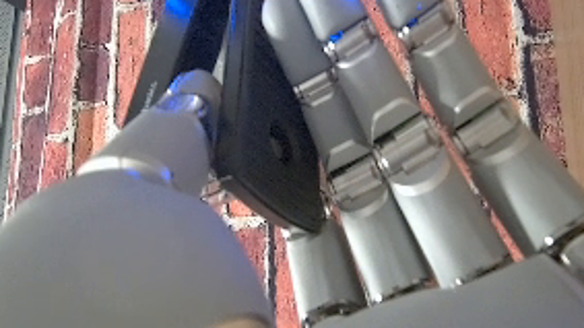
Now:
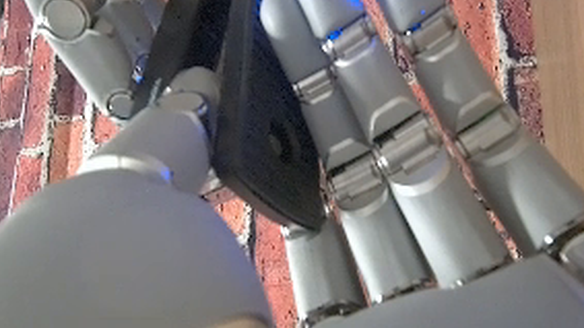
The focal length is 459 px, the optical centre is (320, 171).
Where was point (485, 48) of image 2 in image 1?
[501, 26]
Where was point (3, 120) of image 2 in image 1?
[29, 108]
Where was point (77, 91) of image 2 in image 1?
[99, 78]
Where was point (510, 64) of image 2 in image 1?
[526, 41]
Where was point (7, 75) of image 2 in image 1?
[31, 64]
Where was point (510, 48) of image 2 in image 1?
[526, 25]
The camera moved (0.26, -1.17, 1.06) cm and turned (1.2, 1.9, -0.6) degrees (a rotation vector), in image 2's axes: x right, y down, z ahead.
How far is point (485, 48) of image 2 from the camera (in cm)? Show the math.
Match in image 1: (501, 26)
Lens distortion: small, but non-square pixels can throw off triangulation
Estimated depth: about 59.1 cm
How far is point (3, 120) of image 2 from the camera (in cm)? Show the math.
Match in image 1: (29, 108)
Lens distortion: small
Corrected for the turn = (29, 108) rotated by (-1.2, -1.9, 0.6) degrees = (9, 113)
Parallax in y = 113 - 120 = -7 px, too small to triangulate
Estimated depth: about 78.0 cm
